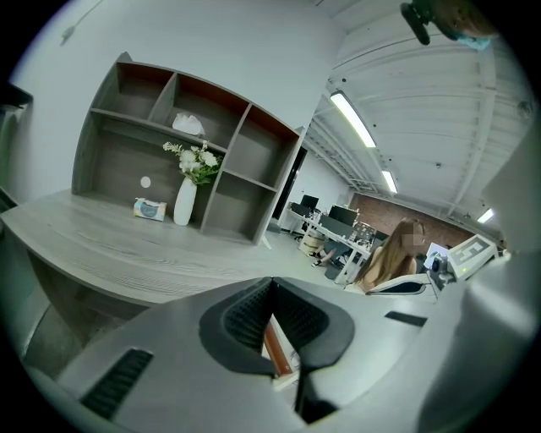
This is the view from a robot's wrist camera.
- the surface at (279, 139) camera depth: 583 millimeters
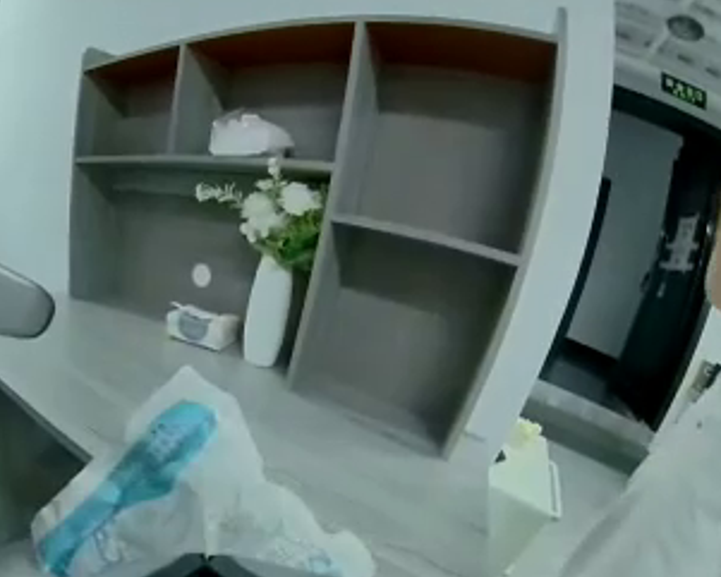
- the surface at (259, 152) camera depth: 547 millimeters
